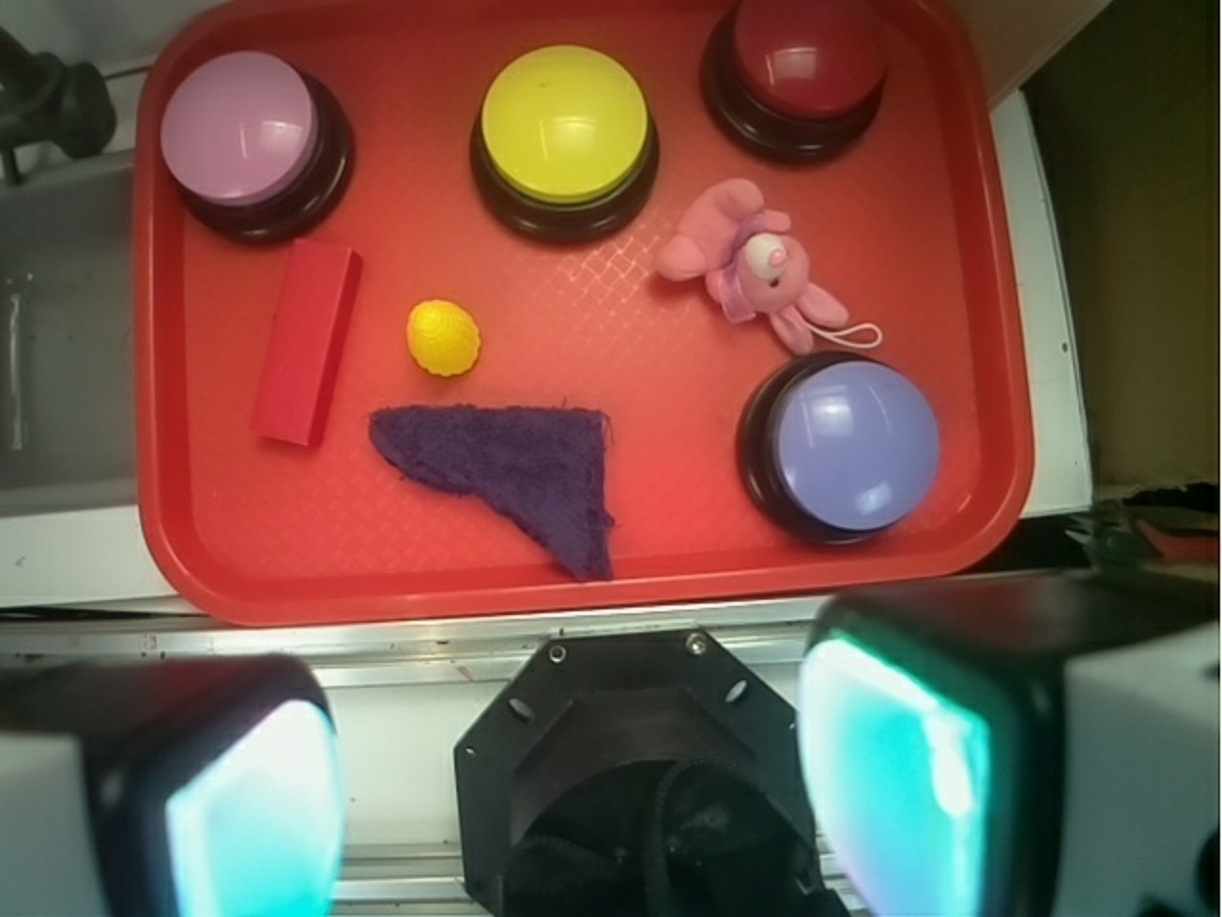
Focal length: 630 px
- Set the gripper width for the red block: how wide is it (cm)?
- 3.4 cm
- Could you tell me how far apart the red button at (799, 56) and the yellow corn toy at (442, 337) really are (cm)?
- 20.6 cm
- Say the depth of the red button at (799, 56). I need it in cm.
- 27.4 cm
